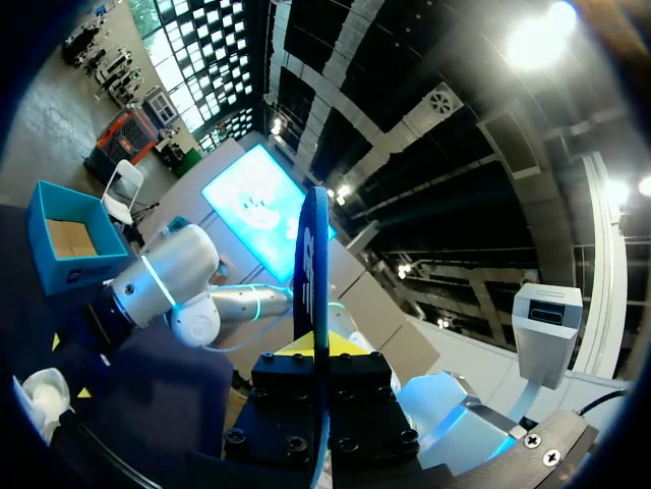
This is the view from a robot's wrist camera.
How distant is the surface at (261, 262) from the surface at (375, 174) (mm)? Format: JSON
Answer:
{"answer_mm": 6500}
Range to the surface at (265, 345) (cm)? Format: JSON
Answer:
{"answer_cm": 200.5}
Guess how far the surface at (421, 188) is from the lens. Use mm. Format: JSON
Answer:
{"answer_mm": 6078}
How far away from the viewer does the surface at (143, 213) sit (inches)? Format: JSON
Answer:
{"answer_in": 80.4}
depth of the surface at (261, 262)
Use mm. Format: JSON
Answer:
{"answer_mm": 1694}
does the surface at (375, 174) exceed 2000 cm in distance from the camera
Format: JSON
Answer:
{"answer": false}
